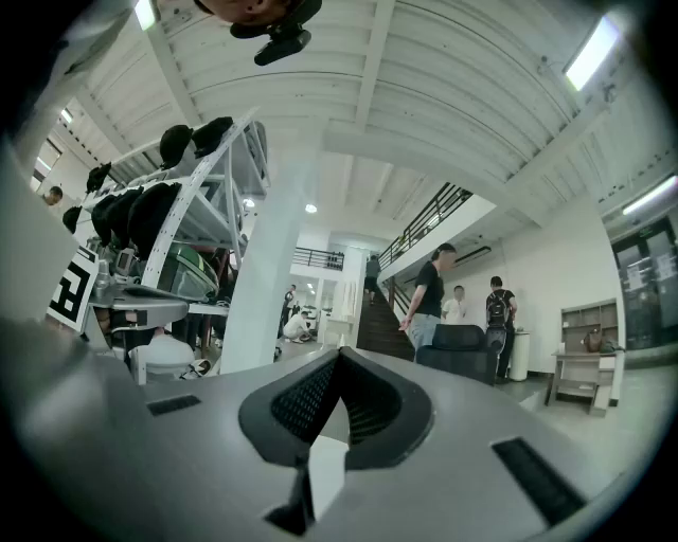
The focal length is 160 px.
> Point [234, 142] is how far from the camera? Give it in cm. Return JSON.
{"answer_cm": 63.0}
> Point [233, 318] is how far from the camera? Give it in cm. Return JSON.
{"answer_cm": 72.1}
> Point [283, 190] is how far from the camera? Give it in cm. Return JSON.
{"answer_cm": 95.1}
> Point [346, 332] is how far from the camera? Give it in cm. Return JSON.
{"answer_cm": 274.3}
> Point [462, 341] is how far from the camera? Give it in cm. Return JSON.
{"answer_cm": 85.5}
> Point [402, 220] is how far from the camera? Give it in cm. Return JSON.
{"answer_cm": 510.1}
